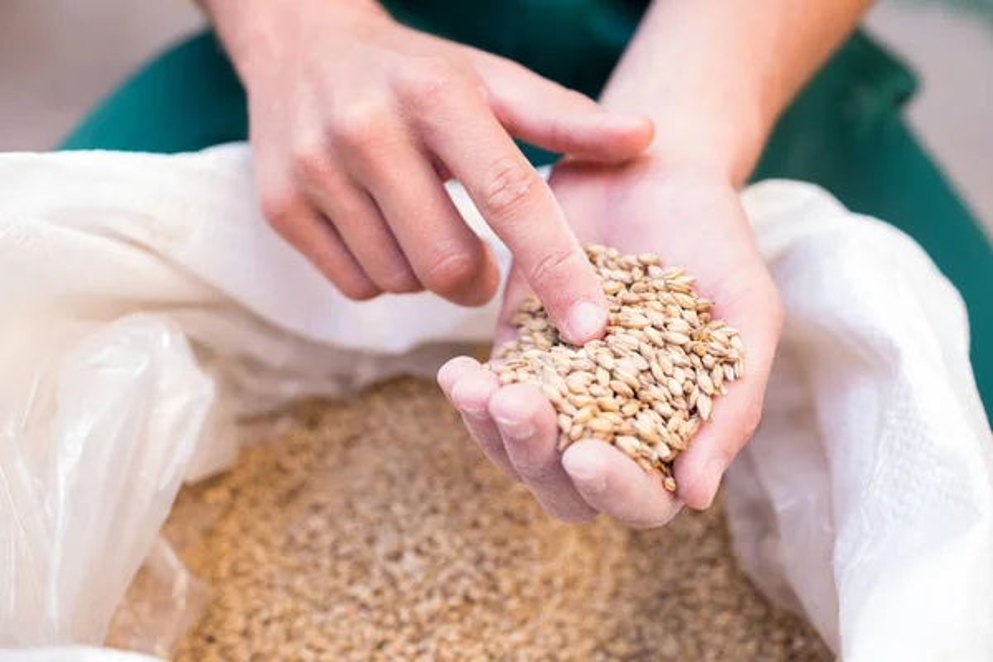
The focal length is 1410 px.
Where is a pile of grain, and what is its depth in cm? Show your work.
Location: (629, 361)
Endpoints: (487, 364), (742, 364)
Apparent size = 742 - 487 = 255 px
Real size ≈ 8.0 cm
Depth = focal length × real size / apparent size = 1410 × 8.0 / 255 = 44.2 cm
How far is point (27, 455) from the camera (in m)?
0.492
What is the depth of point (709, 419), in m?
0.441
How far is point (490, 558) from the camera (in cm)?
55.5
